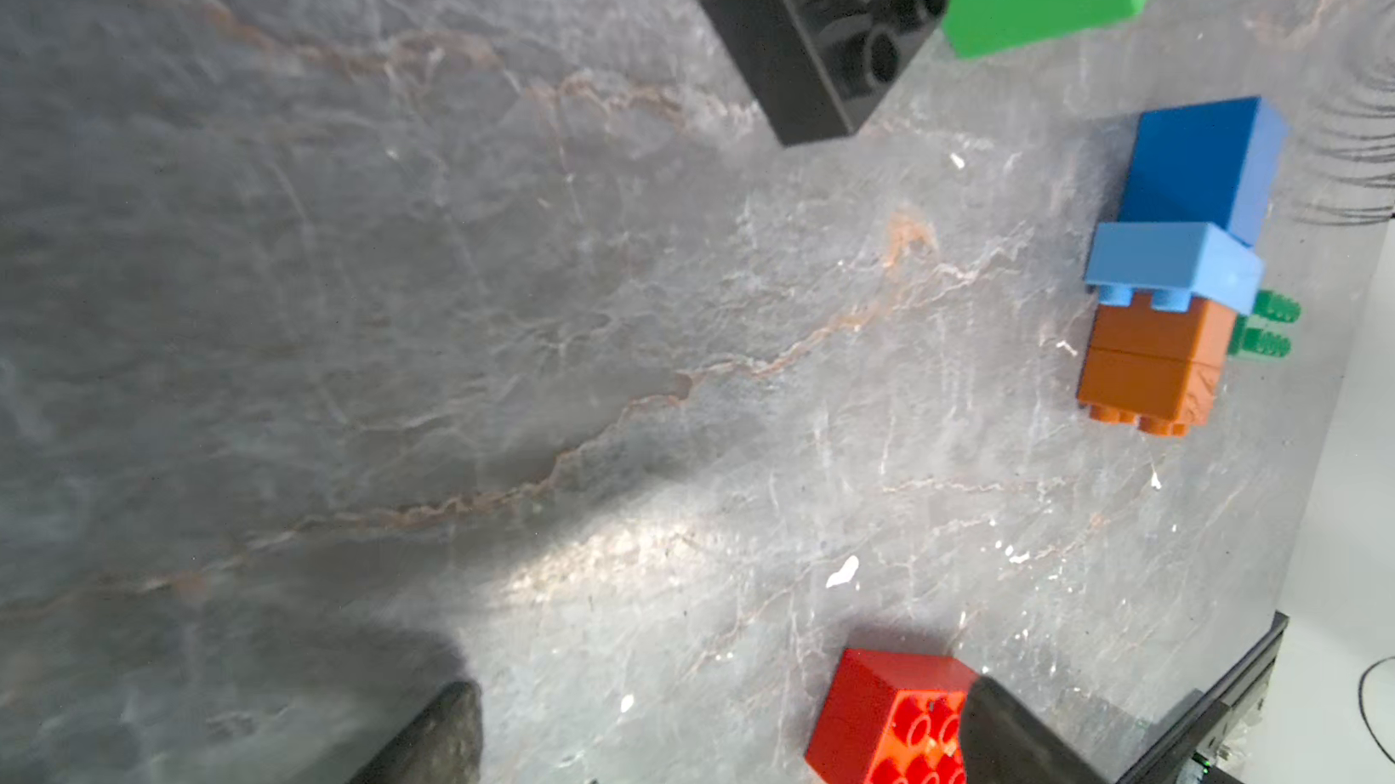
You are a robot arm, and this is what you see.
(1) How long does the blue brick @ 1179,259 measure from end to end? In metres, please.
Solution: 0.063 metres
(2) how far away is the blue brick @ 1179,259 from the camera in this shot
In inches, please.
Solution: 6.9 inches
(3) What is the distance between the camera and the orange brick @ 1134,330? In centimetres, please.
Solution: 19.8 centimetres
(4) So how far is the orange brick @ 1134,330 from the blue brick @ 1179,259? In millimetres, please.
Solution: 29 millimetres
